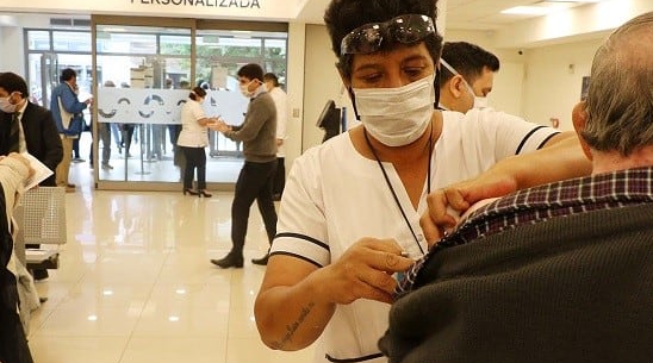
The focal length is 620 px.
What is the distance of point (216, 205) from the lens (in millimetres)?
8644

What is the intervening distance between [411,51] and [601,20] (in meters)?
9.03

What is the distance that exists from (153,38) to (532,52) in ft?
25.8

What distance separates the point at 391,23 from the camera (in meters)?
1.19

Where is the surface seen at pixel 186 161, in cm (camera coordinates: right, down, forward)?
(-210, -30, 928)

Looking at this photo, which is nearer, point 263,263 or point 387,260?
point 387,260

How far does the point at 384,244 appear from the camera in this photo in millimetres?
913

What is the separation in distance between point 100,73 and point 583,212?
9742 mm

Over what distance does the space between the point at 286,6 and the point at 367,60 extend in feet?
27.3

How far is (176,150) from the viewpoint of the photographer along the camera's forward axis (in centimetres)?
977

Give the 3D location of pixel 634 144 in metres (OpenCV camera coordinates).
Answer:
(0.31, -0.04, 0.65)

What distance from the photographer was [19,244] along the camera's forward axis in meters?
3.66

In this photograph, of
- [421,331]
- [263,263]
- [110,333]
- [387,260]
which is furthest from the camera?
[263,263]

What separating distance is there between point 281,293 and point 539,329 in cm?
57

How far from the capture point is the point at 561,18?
10.3m

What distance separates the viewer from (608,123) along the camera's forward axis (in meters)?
0.67

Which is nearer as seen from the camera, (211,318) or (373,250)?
(373,250)

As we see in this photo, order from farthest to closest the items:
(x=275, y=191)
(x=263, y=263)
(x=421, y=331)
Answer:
(x=275, y=191) > (x=263, y=263) > (x=421, y=331)

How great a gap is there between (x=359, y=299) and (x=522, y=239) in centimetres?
44

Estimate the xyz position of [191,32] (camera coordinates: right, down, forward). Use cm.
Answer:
(-206, -226, 947)

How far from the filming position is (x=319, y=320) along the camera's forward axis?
3.38ft

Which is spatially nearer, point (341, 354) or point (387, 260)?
point (387, 260)

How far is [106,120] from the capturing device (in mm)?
9502
